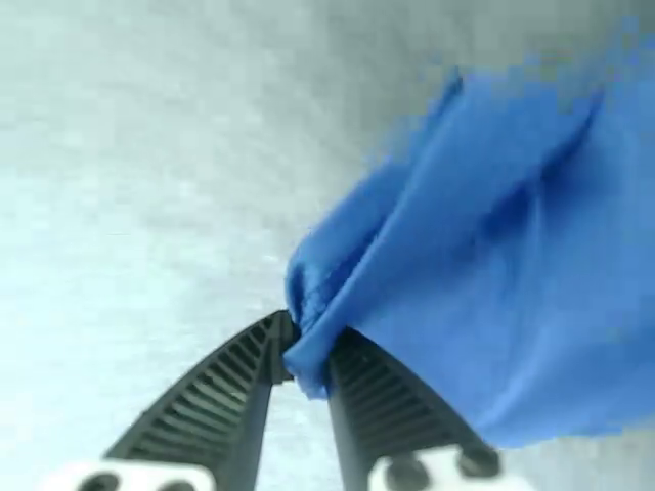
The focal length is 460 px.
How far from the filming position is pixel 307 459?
25.0cm

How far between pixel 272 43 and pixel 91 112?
0.09m

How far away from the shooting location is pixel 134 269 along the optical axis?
0.753 ft

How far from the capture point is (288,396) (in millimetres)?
241

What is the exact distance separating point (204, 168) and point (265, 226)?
0.04 meters

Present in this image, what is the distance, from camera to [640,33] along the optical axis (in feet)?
0.55

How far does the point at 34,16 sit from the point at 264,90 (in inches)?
3.96

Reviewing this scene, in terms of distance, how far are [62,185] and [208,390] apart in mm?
167

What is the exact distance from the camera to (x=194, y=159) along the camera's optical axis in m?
0.21

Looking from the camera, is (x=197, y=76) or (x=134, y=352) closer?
(x=197, y=76)

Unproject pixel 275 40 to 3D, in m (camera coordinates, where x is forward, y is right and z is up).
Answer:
(0.184, -0.020, 0.082)

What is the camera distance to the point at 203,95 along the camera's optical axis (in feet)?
0.64

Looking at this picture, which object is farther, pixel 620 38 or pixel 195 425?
pixel 620 38

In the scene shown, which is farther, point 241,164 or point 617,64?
point 241,164

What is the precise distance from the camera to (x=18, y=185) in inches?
8.75

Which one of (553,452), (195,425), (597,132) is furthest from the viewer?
(553,452)

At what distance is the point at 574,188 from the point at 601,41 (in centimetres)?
5.6

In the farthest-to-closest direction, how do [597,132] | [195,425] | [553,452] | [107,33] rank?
1. [553,452]
2. [107,33]
3. [597,132]
4. [195,425]

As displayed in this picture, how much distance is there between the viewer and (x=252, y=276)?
8.75 inches

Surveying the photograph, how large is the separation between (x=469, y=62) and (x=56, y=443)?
11.82 inches

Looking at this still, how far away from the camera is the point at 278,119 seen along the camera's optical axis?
7.69 inches

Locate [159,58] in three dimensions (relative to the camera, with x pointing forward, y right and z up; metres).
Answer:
(0.192, -0.069, 0.078)

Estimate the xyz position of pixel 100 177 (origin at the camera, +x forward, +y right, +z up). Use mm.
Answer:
(215, -104, 32)
